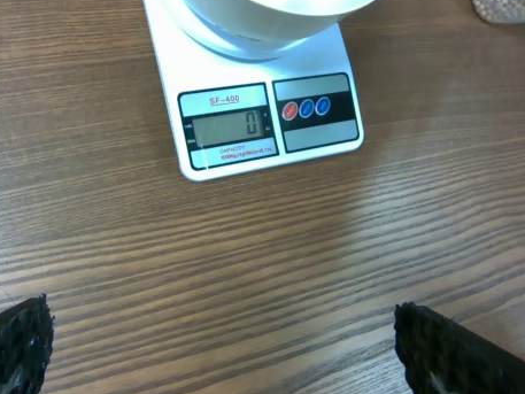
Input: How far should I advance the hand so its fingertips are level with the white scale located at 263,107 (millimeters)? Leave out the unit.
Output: 204
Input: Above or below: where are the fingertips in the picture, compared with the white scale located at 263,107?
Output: below
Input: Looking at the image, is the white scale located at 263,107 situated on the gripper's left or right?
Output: right
